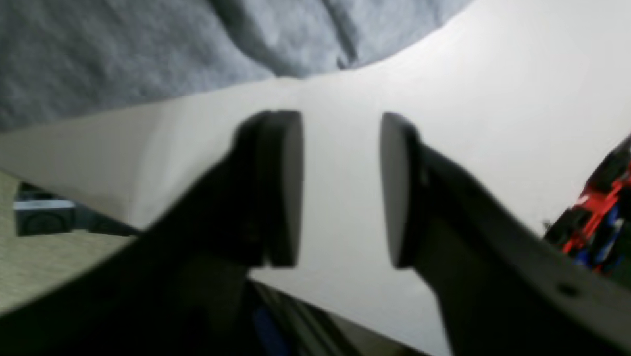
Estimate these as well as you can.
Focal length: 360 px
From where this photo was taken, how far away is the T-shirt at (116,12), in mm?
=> 158
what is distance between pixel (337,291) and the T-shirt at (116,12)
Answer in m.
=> 0.250
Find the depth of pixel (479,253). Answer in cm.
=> 6.7
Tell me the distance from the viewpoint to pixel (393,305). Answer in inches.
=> 14.5
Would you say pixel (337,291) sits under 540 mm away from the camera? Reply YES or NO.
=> YES.
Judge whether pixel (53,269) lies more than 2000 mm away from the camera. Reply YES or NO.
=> NO.
